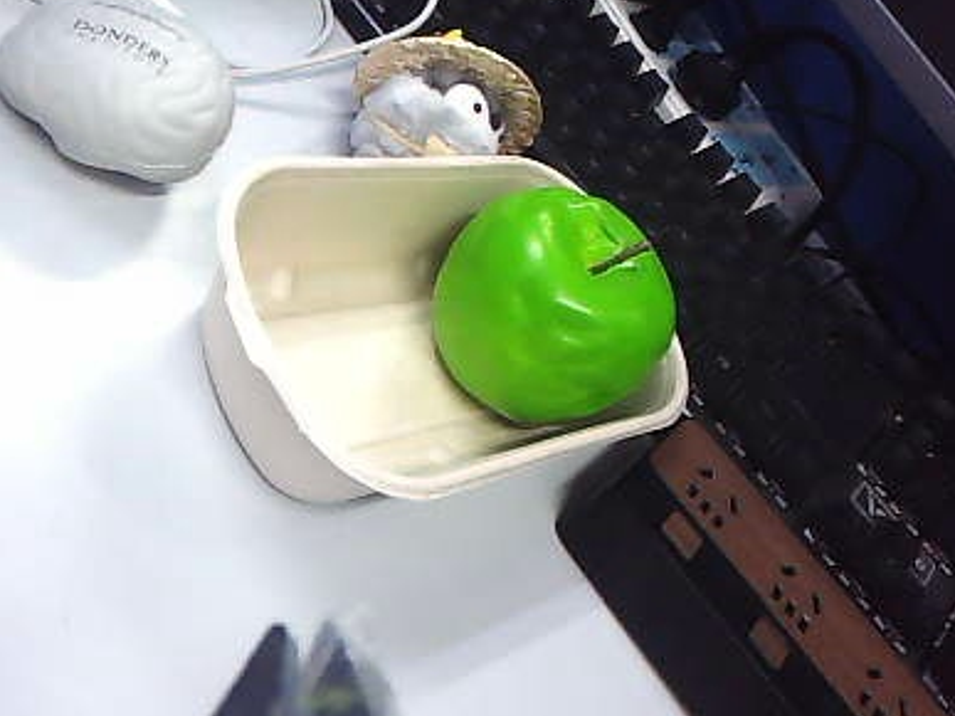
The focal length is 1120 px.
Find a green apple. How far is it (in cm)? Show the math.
Pixel: (551, 307)
Edges: (486, 409), (616, 208)
Span in the image = √((616 - 486)² + (409 - 208)²) = 239 px
True span ≈ 8.4 cm
Depth = focal length × true span / span in the image = 1120 × 8.4 / 239 = 39.4 cm
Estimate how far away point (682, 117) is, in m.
0.53
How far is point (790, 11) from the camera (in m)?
0.60
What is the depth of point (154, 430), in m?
0.32
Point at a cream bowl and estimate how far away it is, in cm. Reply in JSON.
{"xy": [317, 349], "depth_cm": 37.6}
